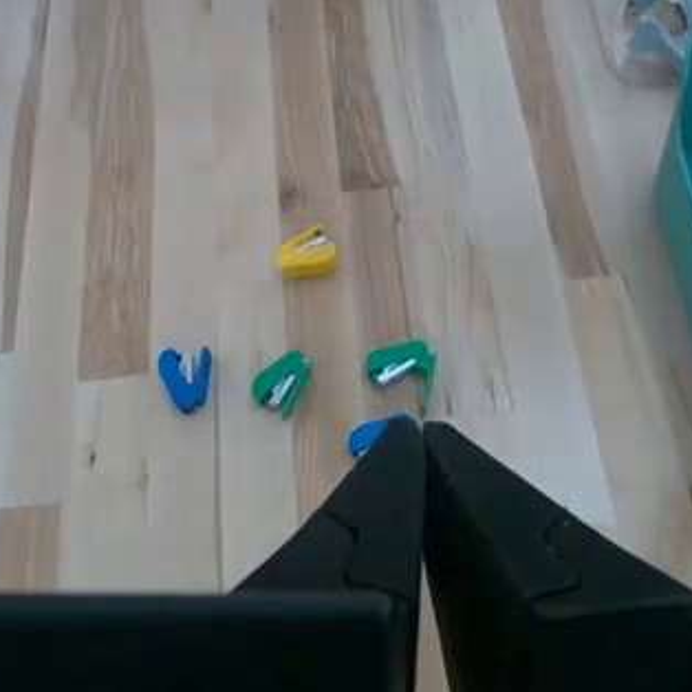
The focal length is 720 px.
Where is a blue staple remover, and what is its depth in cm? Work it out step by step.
Pixel: (184, 375)
Endpoints: (185, 355), (185, 413)
Size in pixels = 413 - 355 = 58 px
Real size: about 3.6 cm
Depth = focal length * real size / size in pixels = 720 * 3.6 / 58 = 44.7 cm
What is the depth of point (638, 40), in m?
0.503
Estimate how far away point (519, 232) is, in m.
0.465
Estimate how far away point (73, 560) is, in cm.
40.4
